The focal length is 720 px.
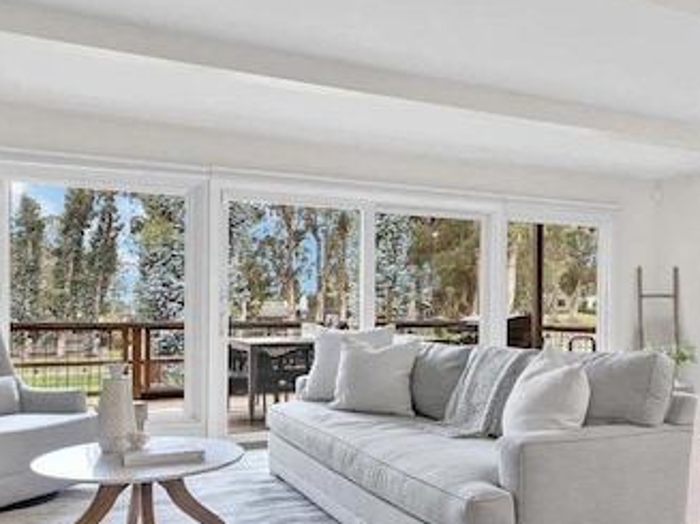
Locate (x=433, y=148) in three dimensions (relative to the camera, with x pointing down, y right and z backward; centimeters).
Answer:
(-88, 67, -577)

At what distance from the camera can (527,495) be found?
228cm

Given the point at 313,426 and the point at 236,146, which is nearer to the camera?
the point at 313,426

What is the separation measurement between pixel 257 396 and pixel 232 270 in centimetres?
96

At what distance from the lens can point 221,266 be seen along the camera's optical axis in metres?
5.28

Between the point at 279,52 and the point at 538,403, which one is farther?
the point at 279,52

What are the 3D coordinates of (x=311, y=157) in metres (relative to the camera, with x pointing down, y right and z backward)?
(-0.78, -0.28, -5.61)

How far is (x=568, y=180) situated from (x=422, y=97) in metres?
2.98

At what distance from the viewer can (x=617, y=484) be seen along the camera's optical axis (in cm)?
246

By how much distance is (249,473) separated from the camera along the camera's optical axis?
14.2 feet

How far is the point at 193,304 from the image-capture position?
5.25m

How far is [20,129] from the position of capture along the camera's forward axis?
4.83m

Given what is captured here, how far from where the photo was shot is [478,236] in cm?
636

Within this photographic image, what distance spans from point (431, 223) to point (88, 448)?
3782 mm

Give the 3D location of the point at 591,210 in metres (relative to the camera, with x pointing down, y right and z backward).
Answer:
(-0.47, 2.27, -6.68)

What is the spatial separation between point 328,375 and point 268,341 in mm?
1203

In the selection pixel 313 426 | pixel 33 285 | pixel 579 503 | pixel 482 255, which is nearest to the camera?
pixel 579 503

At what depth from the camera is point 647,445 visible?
8.32ft

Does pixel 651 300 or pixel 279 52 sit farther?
pixel 651 300

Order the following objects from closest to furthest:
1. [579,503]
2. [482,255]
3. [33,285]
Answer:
[579,503] → [33,285] → [482,255]

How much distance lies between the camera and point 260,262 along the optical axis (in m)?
5.51

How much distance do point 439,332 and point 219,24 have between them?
11.5ft

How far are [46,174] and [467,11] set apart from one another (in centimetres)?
299
